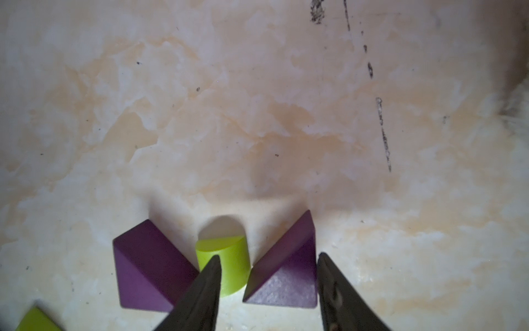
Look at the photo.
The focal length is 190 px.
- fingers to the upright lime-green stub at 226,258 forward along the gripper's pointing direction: 16 mm
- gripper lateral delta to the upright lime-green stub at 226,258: Left 25 mm
